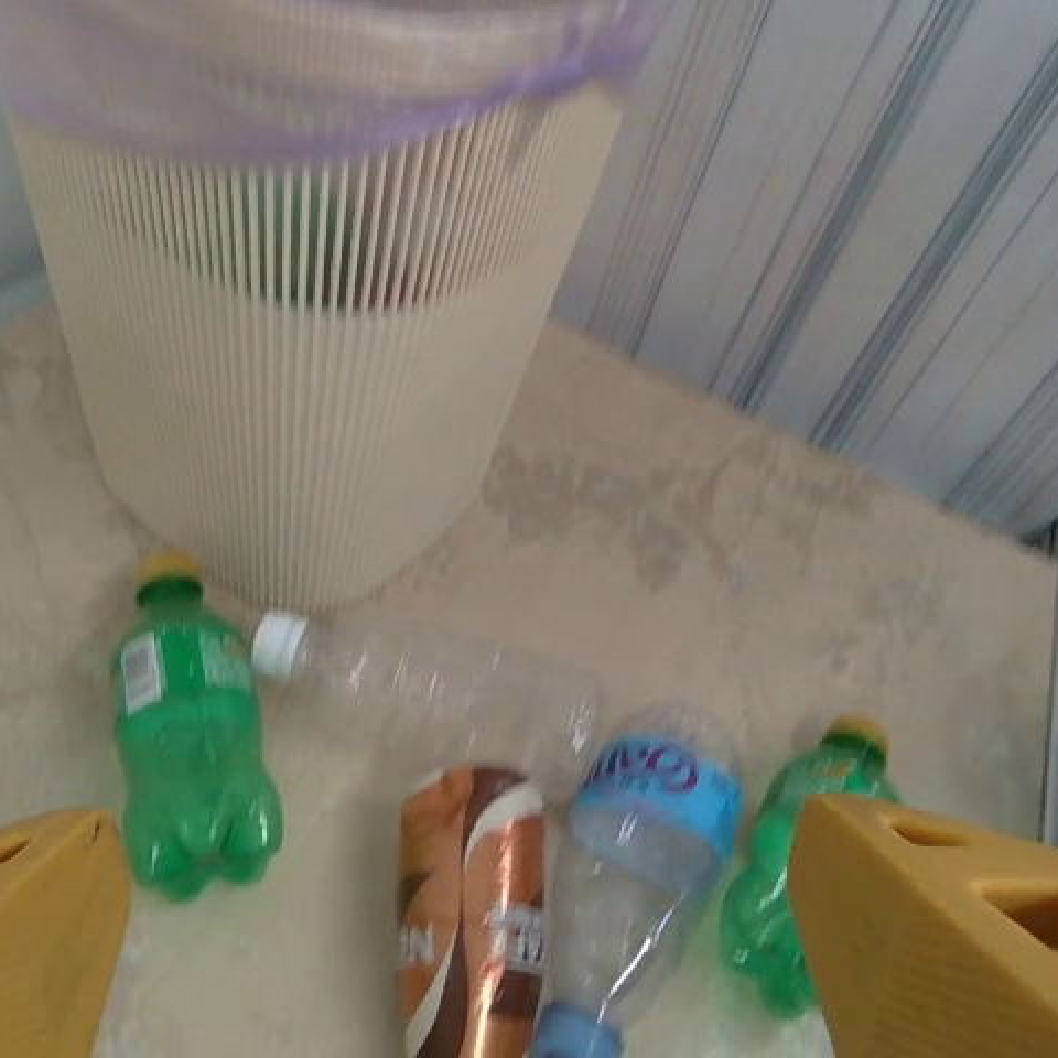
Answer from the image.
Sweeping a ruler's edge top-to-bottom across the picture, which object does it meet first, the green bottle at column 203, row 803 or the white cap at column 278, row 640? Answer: The white cap
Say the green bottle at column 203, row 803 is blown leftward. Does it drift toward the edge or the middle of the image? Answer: The edge
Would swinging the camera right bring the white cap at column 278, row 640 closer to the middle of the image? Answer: No
